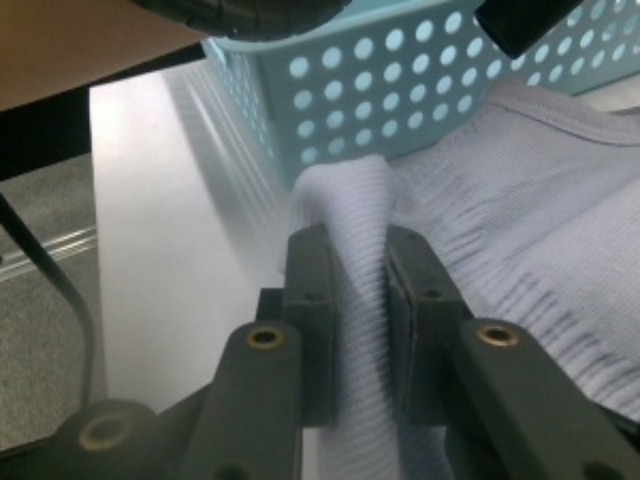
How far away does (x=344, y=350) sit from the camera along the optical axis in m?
0.085

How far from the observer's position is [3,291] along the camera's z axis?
1153mm

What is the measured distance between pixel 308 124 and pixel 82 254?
1.119 metres

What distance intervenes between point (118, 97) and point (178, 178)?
0.130 metres

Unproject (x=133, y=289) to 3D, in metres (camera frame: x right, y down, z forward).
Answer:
(-0.087, 0.023, 0.214)

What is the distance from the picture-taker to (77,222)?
124.5 cm

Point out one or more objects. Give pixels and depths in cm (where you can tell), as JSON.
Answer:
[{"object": "basket", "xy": [393, 77], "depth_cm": 21.9}, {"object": "vest", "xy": [628, 227]}]

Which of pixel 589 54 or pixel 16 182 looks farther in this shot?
pixel 16 182

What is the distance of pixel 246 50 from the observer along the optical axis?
185 mm

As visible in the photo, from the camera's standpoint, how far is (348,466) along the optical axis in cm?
8.0

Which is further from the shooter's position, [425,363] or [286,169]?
[286,169]

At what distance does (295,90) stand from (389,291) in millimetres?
140

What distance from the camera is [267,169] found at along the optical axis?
0.871ft

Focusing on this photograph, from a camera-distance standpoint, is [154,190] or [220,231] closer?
[220,231]

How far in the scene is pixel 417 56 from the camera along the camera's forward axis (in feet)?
0.706

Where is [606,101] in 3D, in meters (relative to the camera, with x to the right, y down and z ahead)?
(0.169, -0.082, 0.274)

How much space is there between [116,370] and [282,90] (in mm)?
136

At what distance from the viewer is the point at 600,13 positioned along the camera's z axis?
0.776ft
